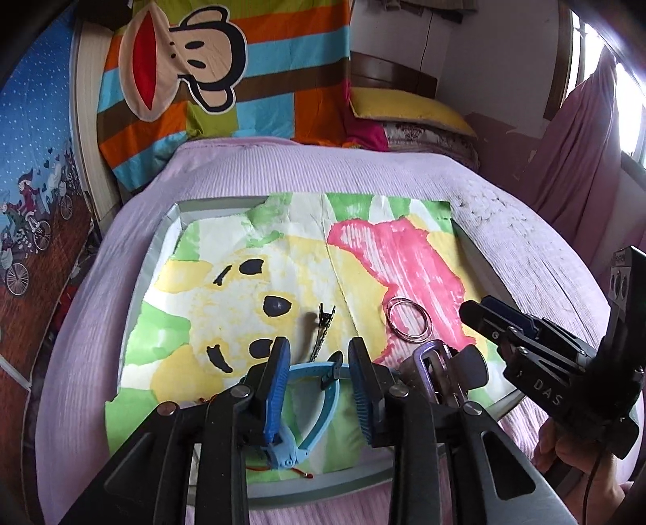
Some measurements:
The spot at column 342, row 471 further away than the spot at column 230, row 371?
No
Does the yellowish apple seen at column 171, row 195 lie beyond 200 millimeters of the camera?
Not in the image
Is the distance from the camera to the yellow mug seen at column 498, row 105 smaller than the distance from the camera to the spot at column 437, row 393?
Not in the image
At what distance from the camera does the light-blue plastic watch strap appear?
150 millimeters
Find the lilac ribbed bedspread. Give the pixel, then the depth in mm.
column 323, row 174, 331 millimeters
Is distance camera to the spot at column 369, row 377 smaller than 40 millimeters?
No
